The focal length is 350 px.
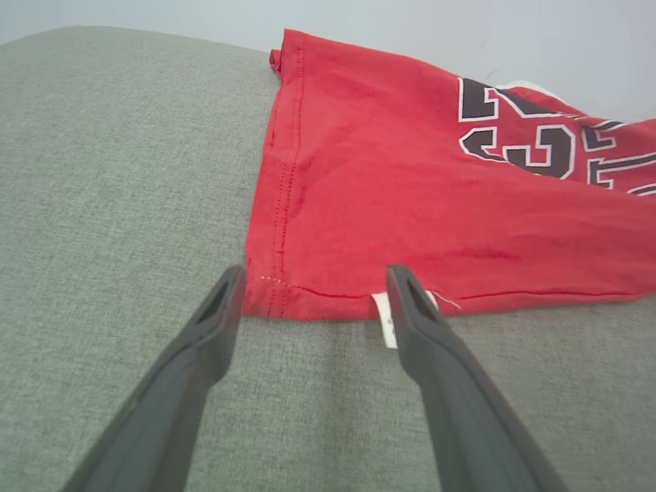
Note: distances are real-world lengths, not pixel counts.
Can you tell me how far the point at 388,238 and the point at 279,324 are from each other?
0.078m

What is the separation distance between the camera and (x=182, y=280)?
152 mm

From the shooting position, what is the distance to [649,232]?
0.201m

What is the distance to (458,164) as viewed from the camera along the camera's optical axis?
24.1 cm

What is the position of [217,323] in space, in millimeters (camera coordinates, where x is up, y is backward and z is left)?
(-19, -81, 27)

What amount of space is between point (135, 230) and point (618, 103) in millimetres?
756

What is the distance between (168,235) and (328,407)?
0.109 m

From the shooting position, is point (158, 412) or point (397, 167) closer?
point (158, 412)

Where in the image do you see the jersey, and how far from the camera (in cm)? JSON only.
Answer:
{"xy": [427, 193], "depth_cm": 21.6}

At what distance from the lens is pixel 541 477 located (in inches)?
2.04

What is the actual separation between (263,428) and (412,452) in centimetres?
5.7

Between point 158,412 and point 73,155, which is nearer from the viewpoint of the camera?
point 158,412

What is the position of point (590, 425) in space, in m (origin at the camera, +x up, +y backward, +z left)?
(-0.079, -0.147, -0.116)

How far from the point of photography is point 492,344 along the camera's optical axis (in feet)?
0.531

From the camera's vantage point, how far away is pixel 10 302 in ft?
0.432

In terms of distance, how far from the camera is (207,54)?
0.339 metres

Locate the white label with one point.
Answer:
[384, 323]

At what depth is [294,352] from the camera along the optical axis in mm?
142

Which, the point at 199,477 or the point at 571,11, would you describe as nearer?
the point at 199,477
